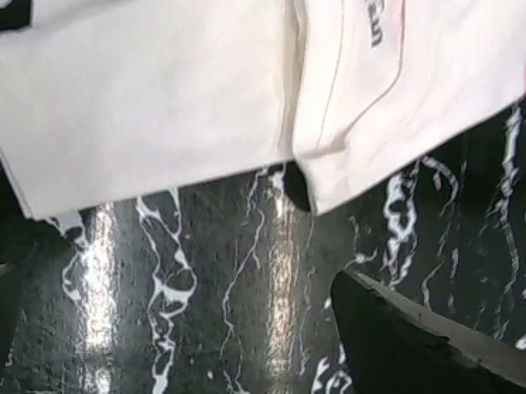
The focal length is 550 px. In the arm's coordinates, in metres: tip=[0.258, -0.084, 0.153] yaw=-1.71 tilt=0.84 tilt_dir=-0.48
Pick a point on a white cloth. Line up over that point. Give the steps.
White cloth: at (239, 19)
Going straight down, the gripper lands at: (79, 225)
Error right in the picture: about 0.078 m
Error up in the picture: about 0.108 m
Picture right, in the arm's axes = (cos(yaw), sin(yaw)) = (cos(-1.71), sin(-1.71)) = (-0.139, -0.990)
Picture up, in the arm's axes = (-sin(yaw), cos(yaw)) = (0.990, -0.139)
Move = error right * picture right + error up * picture up = 0.078 * (-0.139, -0.990) + 0.108 * (0.990, -0.139) = (0.096, -0.092) m
New position = tip + move = (0.258, -0.084) + (0.096, -0.092) = (0.354, -0.176) m
Distance to move = sqrt(0.096^2 + (-0.092)^2) = 0.133 m
Already lined up (within 0.02 m)? 0.133 >= 0.02, so no
